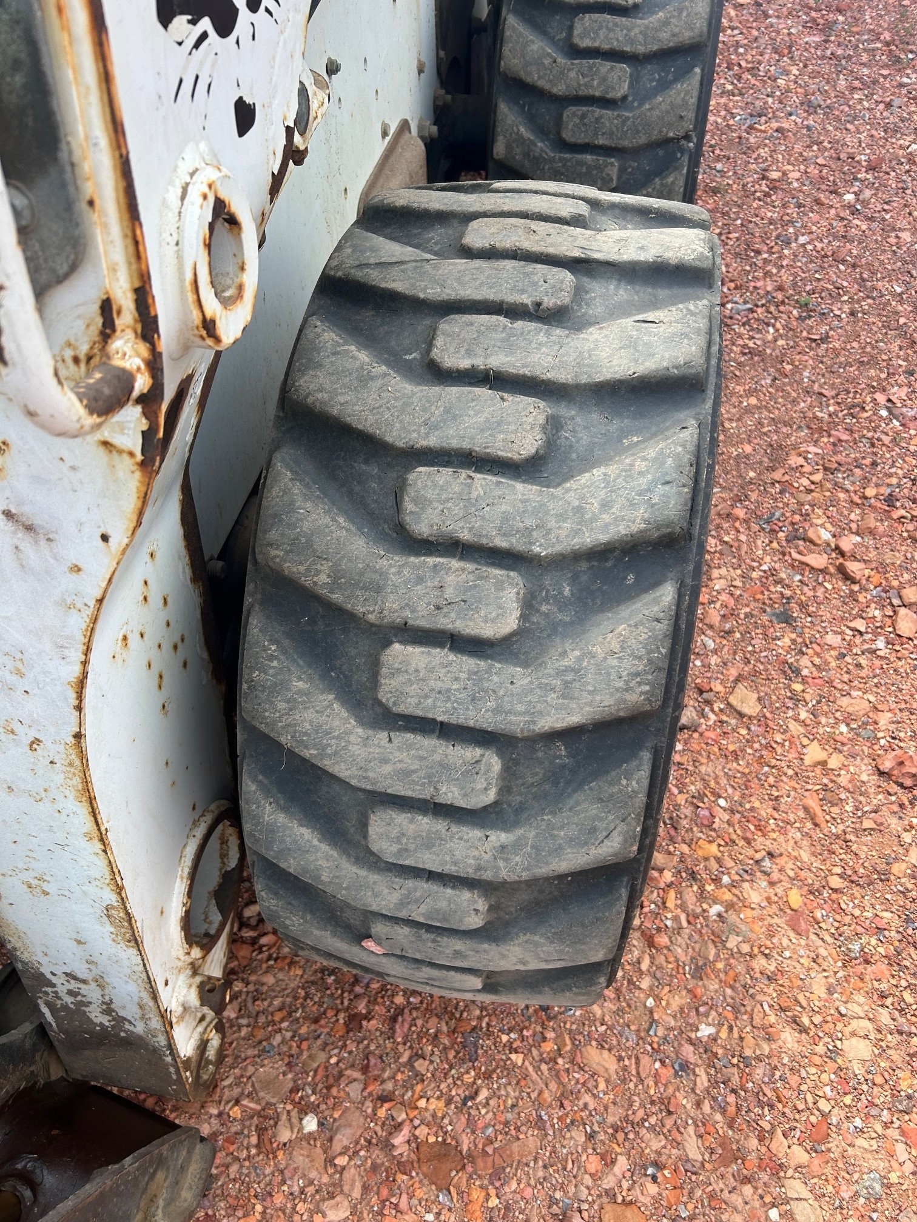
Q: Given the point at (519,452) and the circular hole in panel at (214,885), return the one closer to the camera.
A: the point at (519,452)
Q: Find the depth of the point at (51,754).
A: 84.2 centimeters
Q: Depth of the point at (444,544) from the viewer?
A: 90.5 centimeters
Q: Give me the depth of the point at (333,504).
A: 92.8 centimeters
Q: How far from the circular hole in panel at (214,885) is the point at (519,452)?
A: 38.7 centimeters
